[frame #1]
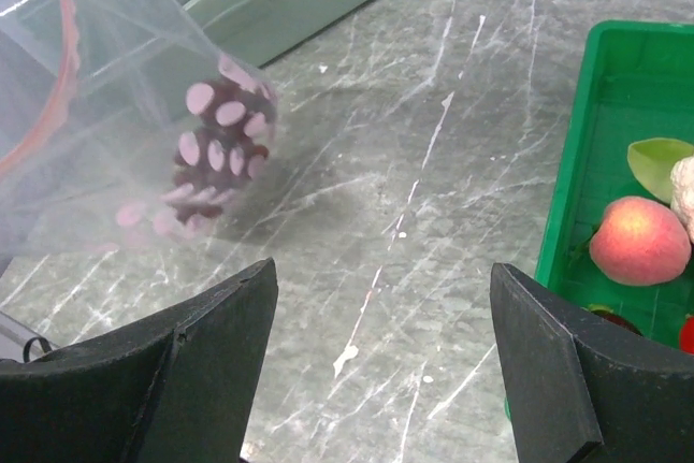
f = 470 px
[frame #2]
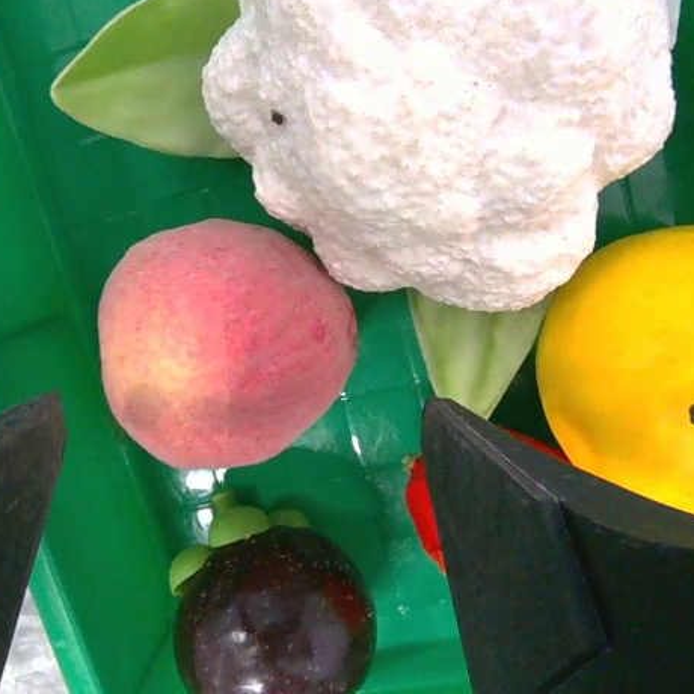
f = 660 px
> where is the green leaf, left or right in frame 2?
left
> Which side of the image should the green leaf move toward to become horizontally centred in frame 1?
left
